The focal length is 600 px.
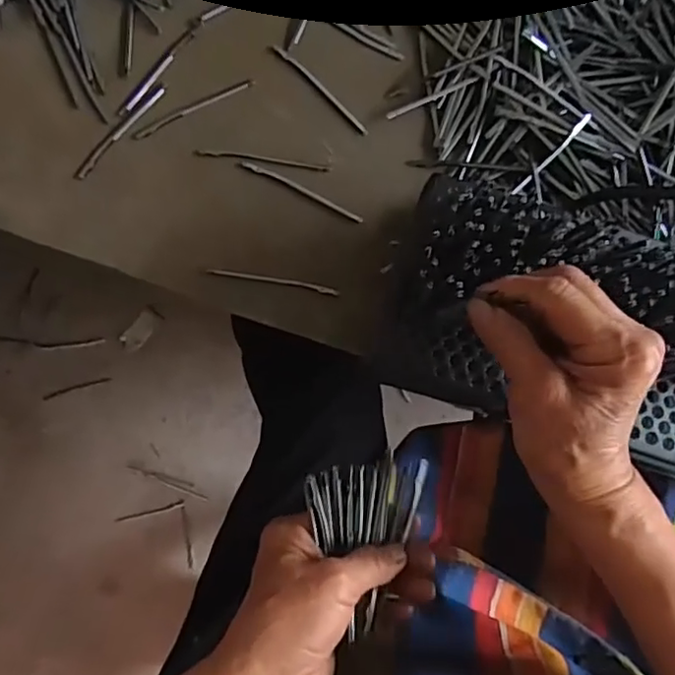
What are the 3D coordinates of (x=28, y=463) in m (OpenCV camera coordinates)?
(-0.478, 0.195, 0.925)

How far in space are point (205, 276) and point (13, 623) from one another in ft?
2.395

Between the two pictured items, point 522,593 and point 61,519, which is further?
point 61,519

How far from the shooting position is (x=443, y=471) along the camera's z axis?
0.539m

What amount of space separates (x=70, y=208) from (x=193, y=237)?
0.095 m

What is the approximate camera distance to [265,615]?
292mm

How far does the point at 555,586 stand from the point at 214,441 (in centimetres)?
60.4

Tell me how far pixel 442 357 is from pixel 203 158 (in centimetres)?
25.3

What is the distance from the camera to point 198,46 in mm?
494

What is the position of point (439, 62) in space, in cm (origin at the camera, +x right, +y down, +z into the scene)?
(8.6, -23.2, 50.6)

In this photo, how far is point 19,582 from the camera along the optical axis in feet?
2.938

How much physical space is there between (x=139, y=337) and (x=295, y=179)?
569mm

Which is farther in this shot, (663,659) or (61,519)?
(61,519)

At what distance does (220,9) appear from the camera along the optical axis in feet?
1.650

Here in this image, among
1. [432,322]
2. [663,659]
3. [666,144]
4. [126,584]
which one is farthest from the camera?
[126,584]

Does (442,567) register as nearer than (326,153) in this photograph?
Yes

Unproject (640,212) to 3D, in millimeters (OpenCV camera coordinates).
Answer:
(237, -98, 470)

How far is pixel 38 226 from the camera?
1.487 feet

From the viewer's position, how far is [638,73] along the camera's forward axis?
1.611 feet

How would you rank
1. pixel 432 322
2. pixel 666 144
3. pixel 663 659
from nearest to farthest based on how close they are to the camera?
1. pixel 663 659
2. pixel 432 322
3. pixel 666 144

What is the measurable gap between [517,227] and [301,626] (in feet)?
0.831

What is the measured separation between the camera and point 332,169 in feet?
1.608

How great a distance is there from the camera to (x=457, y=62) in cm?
50.3
